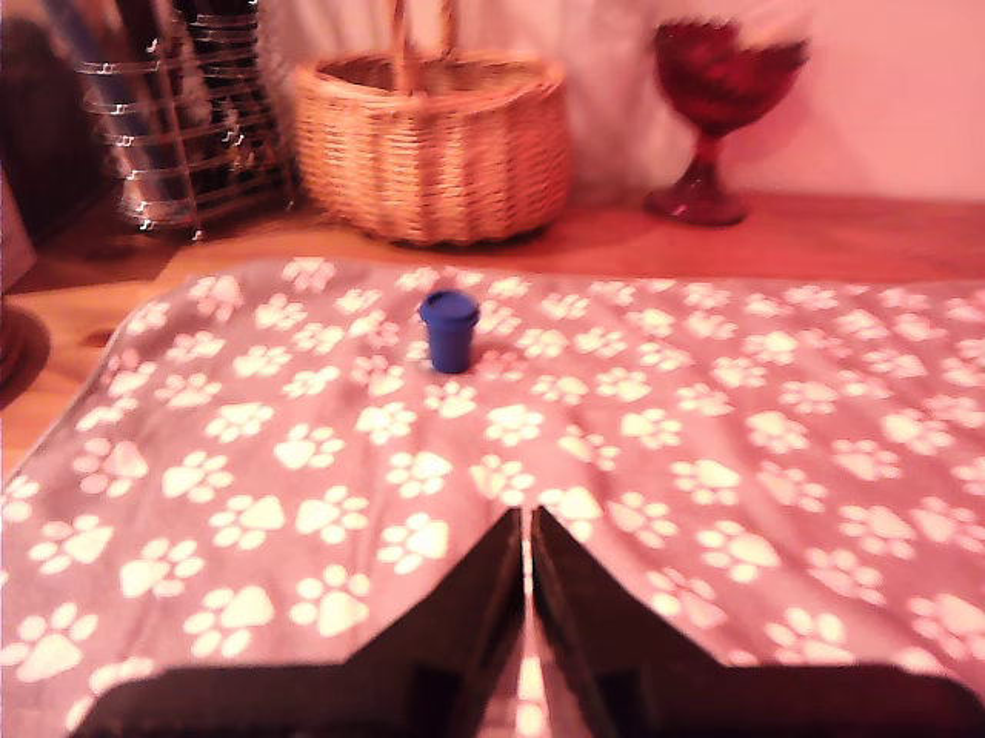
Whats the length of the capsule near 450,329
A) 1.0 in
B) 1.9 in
B
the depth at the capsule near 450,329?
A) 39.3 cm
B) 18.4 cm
A
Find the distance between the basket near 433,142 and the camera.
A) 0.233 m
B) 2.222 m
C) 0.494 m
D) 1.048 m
C
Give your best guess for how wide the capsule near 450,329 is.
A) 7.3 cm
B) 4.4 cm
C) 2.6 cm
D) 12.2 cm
C
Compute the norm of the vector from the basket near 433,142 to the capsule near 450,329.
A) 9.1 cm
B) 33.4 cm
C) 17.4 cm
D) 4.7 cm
C
